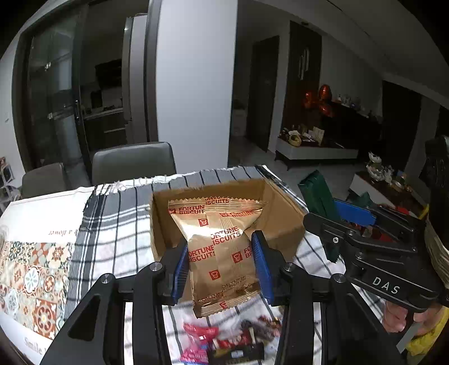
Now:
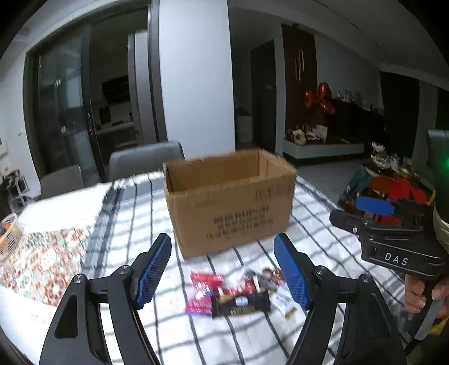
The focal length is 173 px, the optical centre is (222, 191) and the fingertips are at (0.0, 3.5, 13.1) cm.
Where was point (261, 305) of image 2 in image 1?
[256, 355]
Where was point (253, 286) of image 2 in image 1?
[249, 339]
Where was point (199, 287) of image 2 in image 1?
[193, 340]
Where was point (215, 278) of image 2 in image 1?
[210, 331]
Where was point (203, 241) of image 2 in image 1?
[196, 285]
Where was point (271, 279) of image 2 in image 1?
[267, 330]
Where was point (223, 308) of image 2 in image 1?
[219, 361]
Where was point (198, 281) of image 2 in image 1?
[192, 333]
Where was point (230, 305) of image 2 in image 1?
[226, 358]
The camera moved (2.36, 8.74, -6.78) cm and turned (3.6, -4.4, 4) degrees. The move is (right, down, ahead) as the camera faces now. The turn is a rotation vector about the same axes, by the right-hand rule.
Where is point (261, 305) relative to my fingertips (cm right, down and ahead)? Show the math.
Same point in image 1: (256, 355)
Lens distortion: too large to triangulate
Estimated depth: about 22.0 cm
Right of the camera: about 6.1 cm
Down from the camera: about 17.6 cm
Offset = (right, down, depth) - fingertips = (6.1, 17.6, 22.0) - (0.0, 3.5, 13.1) = (6.1, 14.1, 8.9) cm
Would the fingertips close on that exact spot? no
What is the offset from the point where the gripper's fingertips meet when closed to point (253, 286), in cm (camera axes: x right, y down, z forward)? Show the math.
Same point in image 1: (249, 339)
Lens distortion: too large to triangulate
Estimated depth: about 24.6 cm
Right of the camera: about 5.0 cm
Down from the camera: about 15.4 cm
Offset = (right, down, depth) - fingertips = (5.0, 15.4, 24.6) - (0.0, 3.5, 13.1) = (5.0, 11.9, 11.5) cm
Would the fingertips close on that exact spot? no
